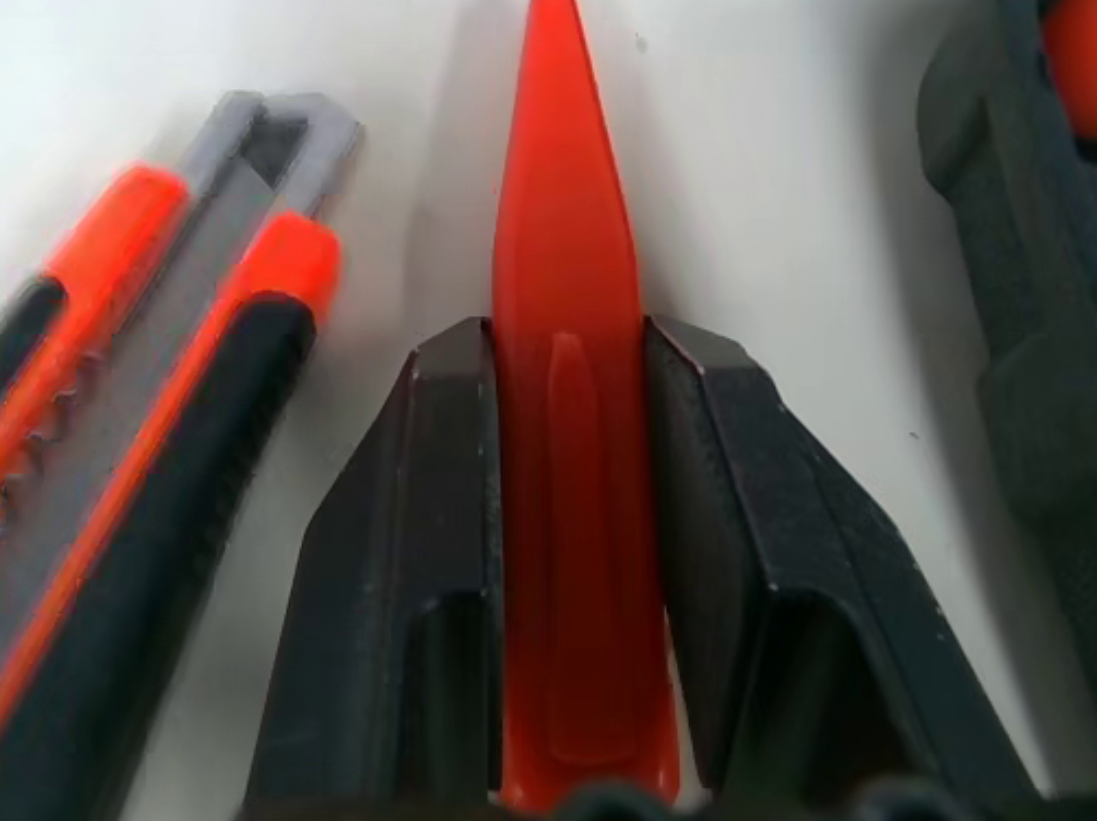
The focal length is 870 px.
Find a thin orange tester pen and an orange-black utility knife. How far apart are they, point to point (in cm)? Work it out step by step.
Thin orange tester pen: pixel (551, 127), depth ~ 10.4 cm
Orange-black utility knife: pixel (127, 409), depth ~ 9.1 cm
Offset across the image ~ 5.6 cm
Depth offset = 10.4 - 9.1 = 1.3 cm
Total distance = sqrt(offset across the image**2 + depth offset**2) = sqrt(5.6**2 + 1.3**2) = 5.7 cm
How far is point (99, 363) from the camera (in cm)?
9.4
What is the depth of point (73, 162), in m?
0.109
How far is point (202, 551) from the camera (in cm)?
8.0
